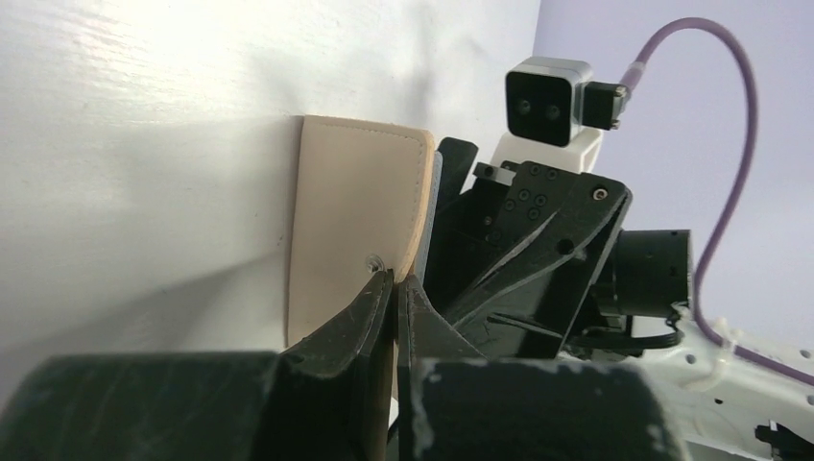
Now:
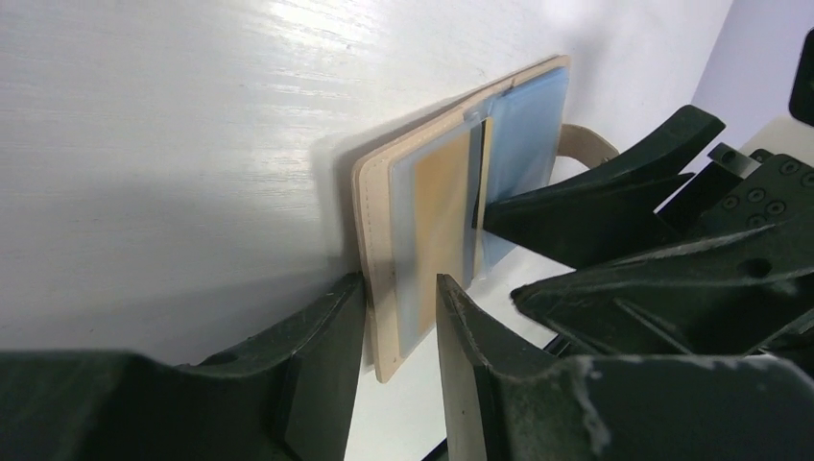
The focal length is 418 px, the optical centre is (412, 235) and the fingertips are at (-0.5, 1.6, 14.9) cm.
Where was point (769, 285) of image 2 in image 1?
[575, 256]
